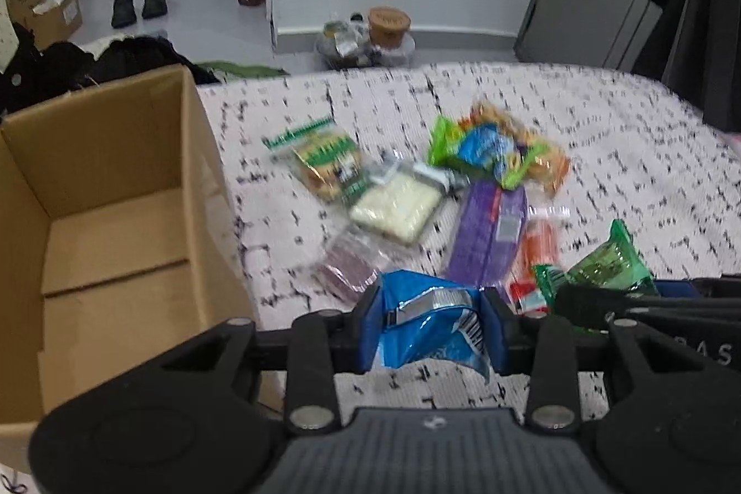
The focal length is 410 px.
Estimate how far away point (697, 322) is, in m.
0.093
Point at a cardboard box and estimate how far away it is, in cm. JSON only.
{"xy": [116, 249], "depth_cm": 21.7}
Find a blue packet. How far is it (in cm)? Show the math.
Location: (430, 314)
Edge pixels: (429, 358), (439, 278)
Apparent span = sqrt((439 - 429)^2 + (358 - 278)^2) = 81 px
True span ≈ 2.9 cm
Depth = focal length * true span / apparent span = 410 * 2.9 / 81 = 14.7 cm
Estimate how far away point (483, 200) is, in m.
0.287
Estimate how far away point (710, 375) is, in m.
0.061
